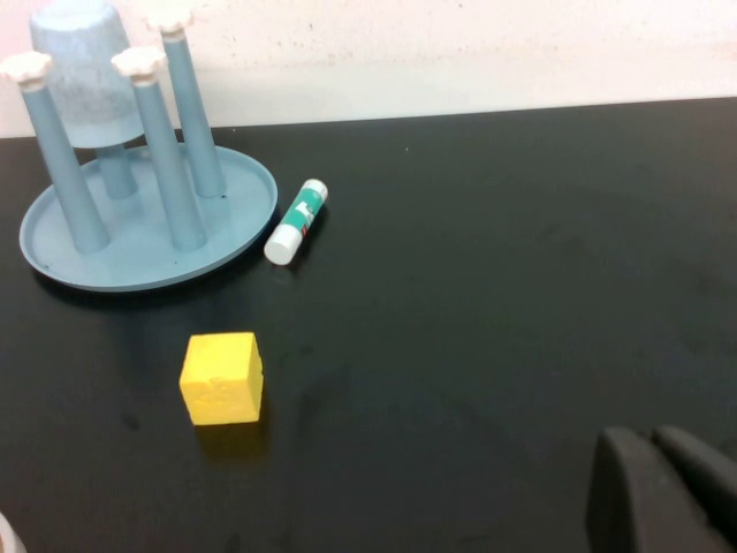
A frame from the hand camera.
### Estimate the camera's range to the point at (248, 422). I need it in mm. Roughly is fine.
361 mm

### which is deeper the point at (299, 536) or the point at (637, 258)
the point at (637, 258)

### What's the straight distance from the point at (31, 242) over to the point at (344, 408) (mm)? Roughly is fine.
264 mm

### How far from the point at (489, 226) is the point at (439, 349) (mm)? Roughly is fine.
124 mm

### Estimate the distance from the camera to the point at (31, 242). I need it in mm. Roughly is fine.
482 mm

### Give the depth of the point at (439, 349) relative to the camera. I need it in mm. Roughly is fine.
396 mm

